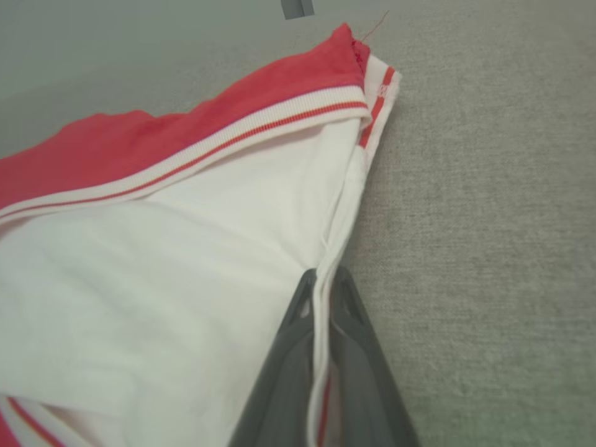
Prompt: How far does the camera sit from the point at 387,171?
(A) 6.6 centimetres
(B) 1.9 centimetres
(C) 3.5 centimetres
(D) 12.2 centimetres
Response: D

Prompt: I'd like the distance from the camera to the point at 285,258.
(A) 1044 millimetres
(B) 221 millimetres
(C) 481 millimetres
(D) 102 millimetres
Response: D

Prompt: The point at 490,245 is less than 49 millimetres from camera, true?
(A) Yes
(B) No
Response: B

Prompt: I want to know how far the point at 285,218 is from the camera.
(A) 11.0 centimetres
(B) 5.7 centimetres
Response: A

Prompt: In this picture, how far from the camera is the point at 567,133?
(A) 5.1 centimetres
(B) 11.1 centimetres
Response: B

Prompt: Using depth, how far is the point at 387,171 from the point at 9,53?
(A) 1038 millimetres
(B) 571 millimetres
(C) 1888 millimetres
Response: A

